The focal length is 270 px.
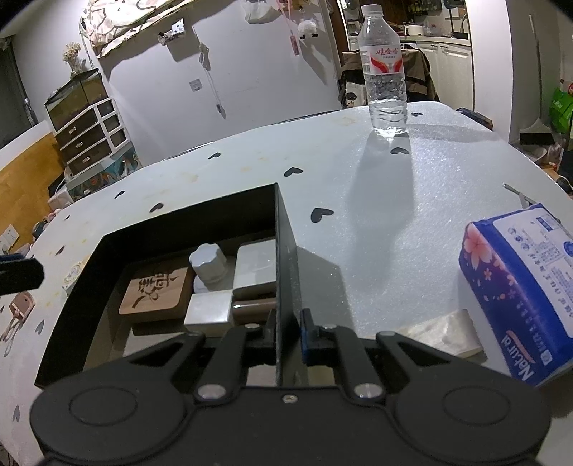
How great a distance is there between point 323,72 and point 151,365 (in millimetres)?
1283

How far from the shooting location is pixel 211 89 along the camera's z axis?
104.8 cm

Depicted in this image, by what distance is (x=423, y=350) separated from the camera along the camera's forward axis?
0.227 feet

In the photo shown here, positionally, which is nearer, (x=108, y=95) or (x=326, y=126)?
(x=326, y=126)

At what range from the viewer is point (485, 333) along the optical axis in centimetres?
13.9

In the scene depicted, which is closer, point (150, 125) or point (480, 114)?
point (150, 125)

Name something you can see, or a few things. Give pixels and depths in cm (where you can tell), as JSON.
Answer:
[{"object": "brown roll", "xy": [250, 310], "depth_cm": 18.0}, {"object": "black box", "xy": [282, 229]}, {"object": "white knob-capped jar", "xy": [207, 265], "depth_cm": 20.3}, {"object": "carved wooden coaster", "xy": [154, 292], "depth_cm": 21.3}]

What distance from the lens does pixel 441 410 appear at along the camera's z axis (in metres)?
0.043

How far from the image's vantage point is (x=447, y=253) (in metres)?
0.196

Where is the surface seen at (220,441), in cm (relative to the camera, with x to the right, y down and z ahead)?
(-1.4, 3.7, 4.0)

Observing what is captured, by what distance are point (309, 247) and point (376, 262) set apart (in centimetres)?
6.2

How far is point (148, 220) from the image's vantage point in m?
0.219

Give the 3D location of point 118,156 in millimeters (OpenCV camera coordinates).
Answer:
(-856, -452, 1056)

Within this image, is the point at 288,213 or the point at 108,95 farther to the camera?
the point at 108,95

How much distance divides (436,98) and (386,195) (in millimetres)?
1138

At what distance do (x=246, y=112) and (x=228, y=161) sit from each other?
85.0 cm

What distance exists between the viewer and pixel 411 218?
0.773ft

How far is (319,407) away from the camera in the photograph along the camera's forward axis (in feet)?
0.165
